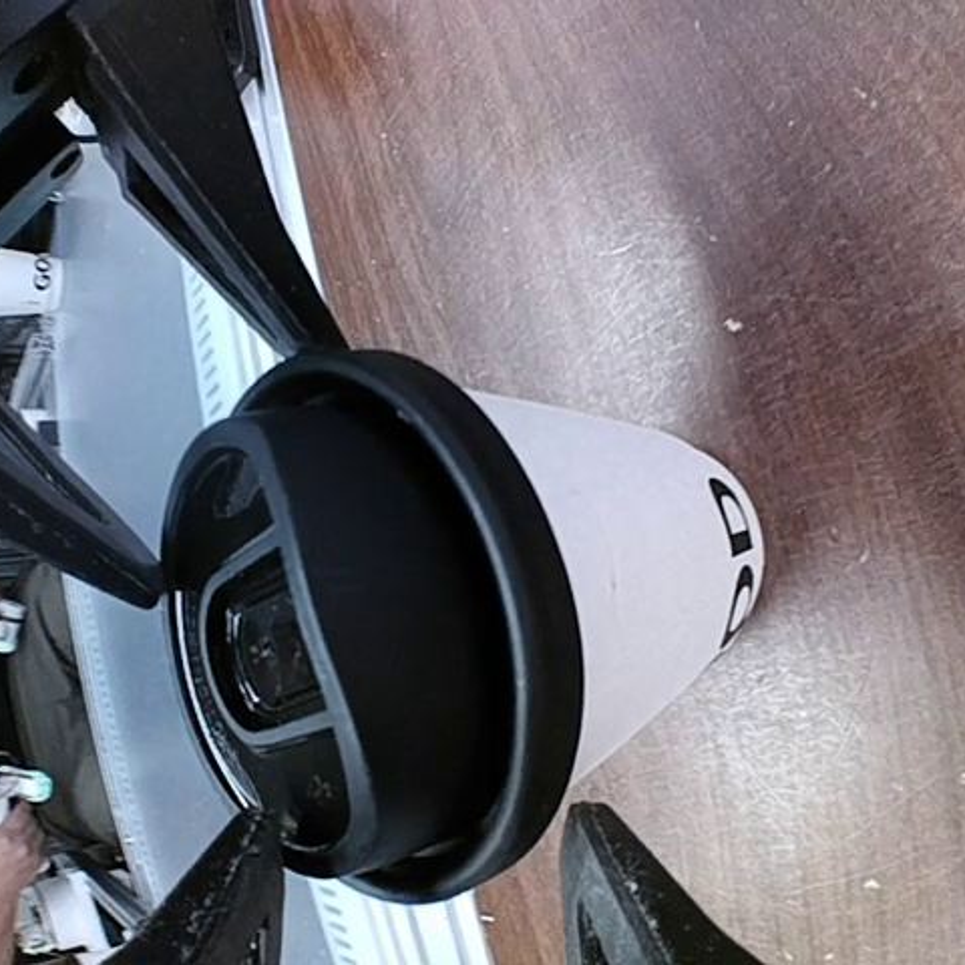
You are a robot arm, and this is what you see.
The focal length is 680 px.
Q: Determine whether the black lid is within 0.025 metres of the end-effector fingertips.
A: No.
